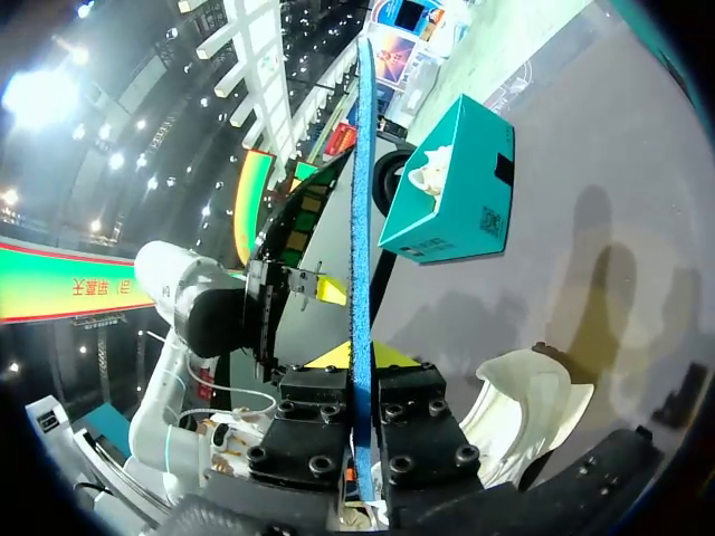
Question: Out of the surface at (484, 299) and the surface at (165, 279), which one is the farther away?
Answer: the surface at (484, 299)

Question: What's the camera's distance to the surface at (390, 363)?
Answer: about 0.089 m

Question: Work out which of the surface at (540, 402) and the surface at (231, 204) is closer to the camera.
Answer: the surface at (540, 402)

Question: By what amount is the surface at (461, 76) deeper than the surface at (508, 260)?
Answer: about 2.793 m

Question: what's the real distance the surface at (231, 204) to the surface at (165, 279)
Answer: about 7.177 m

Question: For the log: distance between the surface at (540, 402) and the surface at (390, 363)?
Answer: about 0.140 m

